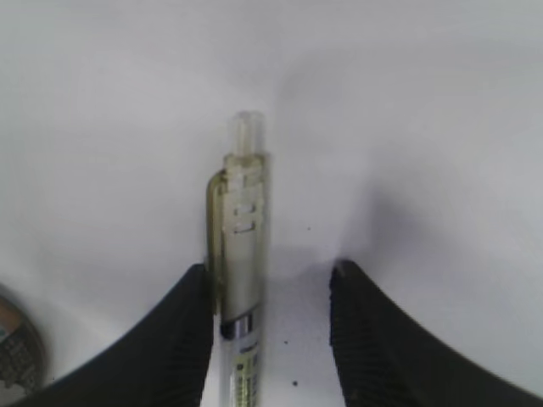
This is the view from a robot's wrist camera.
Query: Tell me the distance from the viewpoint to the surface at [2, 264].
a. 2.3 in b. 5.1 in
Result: b
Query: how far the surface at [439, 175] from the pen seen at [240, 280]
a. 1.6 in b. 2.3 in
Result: b
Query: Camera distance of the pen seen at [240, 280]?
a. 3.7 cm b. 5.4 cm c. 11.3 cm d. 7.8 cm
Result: c
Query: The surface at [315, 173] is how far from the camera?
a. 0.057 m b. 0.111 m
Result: b
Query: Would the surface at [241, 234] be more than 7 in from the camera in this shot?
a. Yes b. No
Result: b
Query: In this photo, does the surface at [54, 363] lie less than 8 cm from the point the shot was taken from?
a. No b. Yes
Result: a
